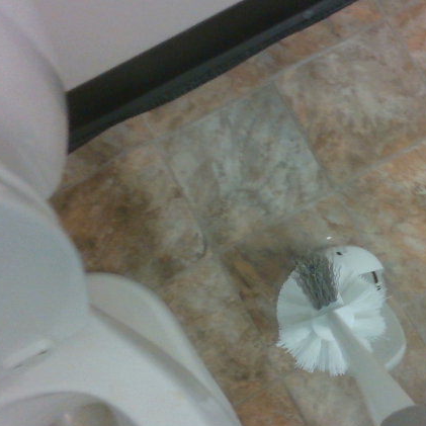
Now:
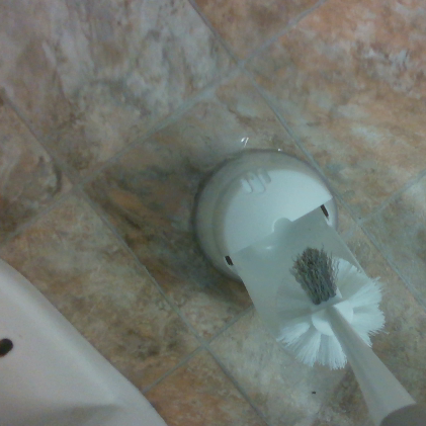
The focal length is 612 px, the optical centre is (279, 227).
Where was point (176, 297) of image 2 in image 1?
[267, 340]
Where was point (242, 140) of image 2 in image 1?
[328, 238]
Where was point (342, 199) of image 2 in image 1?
[393, 287]
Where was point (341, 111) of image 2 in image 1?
[399, 227]
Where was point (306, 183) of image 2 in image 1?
[366, 260]
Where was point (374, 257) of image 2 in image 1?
[412, 332]
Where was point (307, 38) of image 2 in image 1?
[380, 178]
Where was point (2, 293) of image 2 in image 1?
[157, 316]
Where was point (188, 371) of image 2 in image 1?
[269, 394]
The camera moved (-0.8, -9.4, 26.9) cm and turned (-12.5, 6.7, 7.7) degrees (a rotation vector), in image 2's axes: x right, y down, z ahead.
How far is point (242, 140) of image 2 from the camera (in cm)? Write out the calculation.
Same point in image 1: (328, 238)
Lens distortion: small
Without the rotation = (328, 238) rotated by (12.5, -6.7, -7.7) degrees = (248, 101)
Shift in y = 101 - 140 = -39 px
Pixels from centre = 101 - 227 = -126 px
Depth = (focal length * move down - pixels from centre * move ahead) / shift = (612 * (-9.4) - (-126) * 26.9) / (-39) = (-5752.8 - (-3389.4)) / (-39) = -2363.4 / (-39) = 60.6 cm
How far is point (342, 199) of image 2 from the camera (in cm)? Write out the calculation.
Same point in image 1: (393, 287)
Lens distortion: small
Without the rotation = (393, 287) rotated by (12.5, -6.7, -7.7) degrees = (318, 142)
Shift in y = 142 - 199 = -57 px
Pixels from centre = 142 - 227 = -85 px
Depth = (focal length * move down - pixels from centre * move ahead) / shift = (612 * (-9.4) - (-85) * 26.9) / (-57) = (-5752.8 - (-2286.5)) / (-57) = -3466.3 / (-57) = 60.8 cm
